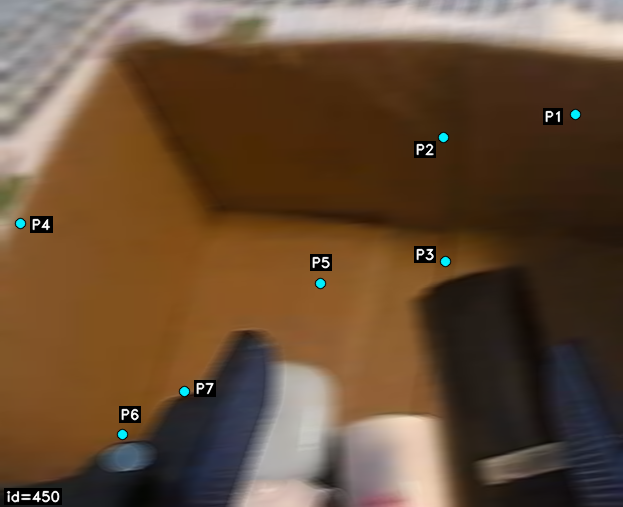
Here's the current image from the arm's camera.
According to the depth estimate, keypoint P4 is 17.6 centimeters from the camera.
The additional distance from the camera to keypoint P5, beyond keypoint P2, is 5.4 centimeters.
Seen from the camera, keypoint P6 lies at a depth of 23.3 centimeters.
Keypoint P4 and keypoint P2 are 15.1 centimeters apart.
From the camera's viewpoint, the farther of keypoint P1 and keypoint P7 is keypoint P7.
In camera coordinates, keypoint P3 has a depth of 25.1 centimeters.
